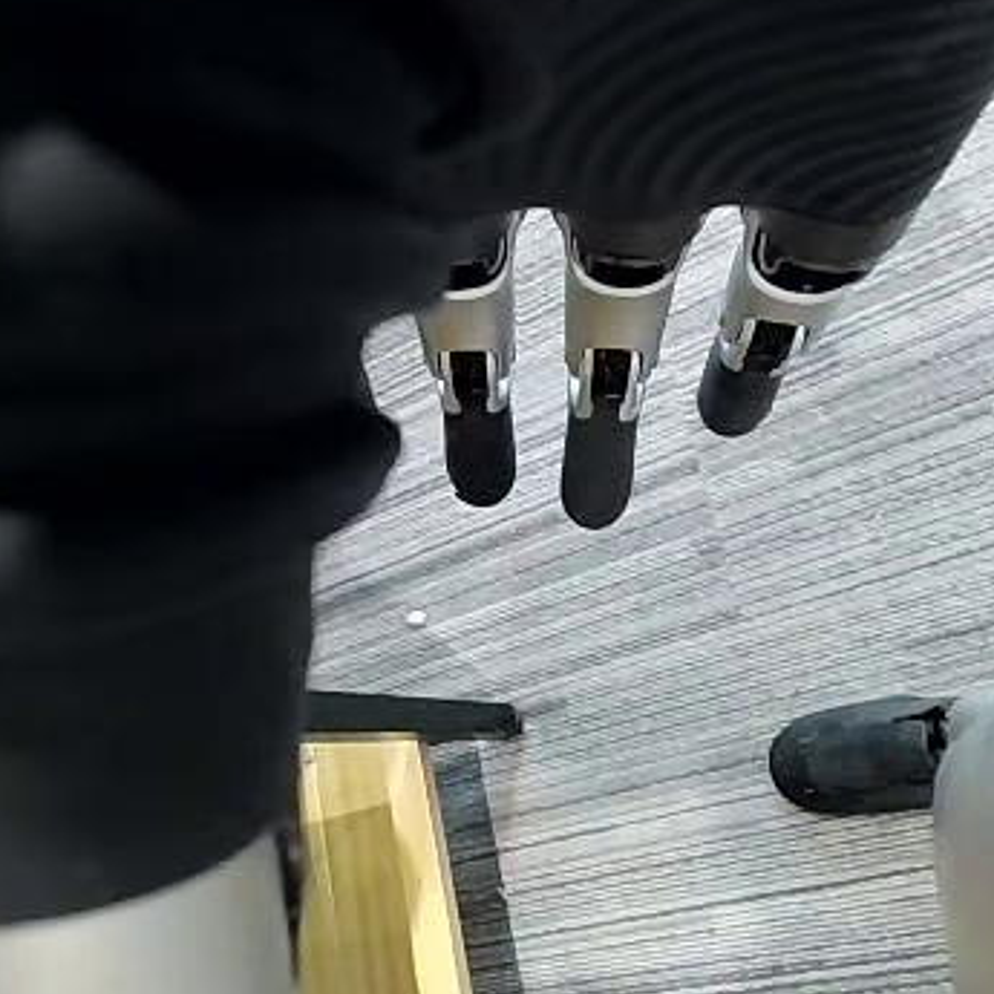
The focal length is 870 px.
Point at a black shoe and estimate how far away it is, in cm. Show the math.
Location: (862, 756)
Opposite edges: (861, 704), (861, 813)
Size in pixels = 813 − 704 = 109 px
True size ≈ 6.4 cm
Depth = focal length × true size / size in pixels = 870 × 6.4 / 109 = 51.1 cm
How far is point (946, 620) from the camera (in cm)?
52.0
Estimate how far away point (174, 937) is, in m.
0.06
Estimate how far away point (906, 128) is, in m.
0.07
